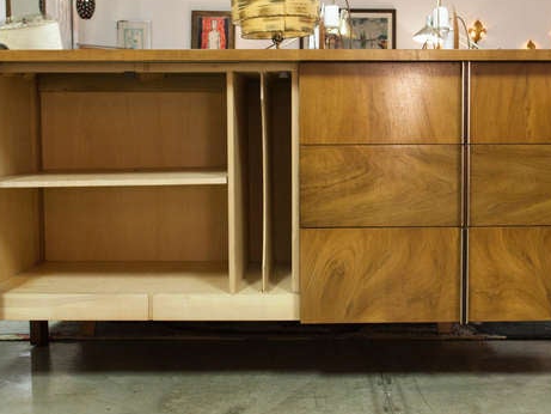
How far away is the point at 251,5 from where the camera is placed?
2141 millimetres

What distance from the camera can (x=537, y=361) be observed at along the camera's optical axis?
214cm

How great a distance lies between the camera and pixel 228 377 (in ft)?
6.47

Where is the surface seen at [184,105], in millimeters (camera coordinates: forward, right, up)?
(2307, -279, 310)

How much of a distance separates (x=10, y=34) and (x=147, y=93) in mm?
485

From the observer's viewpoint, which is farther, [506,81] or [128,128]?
[128,128]

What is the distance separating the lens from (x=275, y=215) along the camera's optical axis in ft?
7.77

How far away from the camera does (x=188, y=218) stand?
232 cm

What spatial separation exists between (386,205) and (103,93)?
3.19 ft

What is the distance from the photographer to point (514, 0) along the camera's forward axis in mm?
9593

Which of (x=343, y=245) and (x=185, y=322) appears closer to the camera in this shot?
(x=343, y=245)

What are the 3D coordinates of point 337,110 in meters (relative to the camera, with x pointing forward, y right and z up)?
(1.79, 0.14, 0.23)

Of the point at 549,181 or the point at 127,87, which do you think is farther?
the point at 127,87

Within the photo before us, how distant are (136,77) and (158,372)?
87cm

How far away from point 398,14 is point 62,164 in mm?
7808

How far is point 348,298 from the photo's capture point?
1825 millimetres

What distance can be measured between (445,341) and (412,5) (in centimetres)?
778

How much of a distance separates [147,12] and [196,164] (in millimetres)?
7360

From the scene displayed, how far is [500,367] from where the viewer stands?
2.07 metres

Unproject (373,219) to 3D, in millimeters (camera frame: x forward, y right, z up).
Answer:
(1809, 230, -30)

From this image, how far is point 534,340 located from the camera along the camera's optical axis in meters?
2.35
